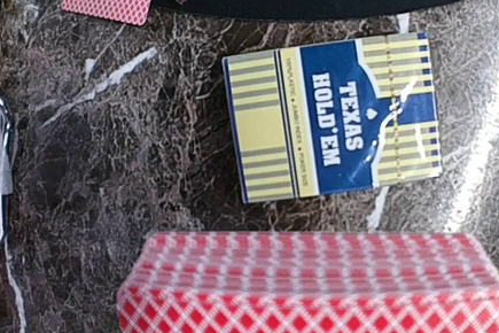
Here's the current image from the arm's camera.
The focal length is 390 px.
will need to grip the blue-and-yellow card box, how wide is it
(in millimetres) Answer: 89 mm
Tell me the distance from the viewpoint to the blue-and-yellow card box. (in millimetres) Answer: 167 mm
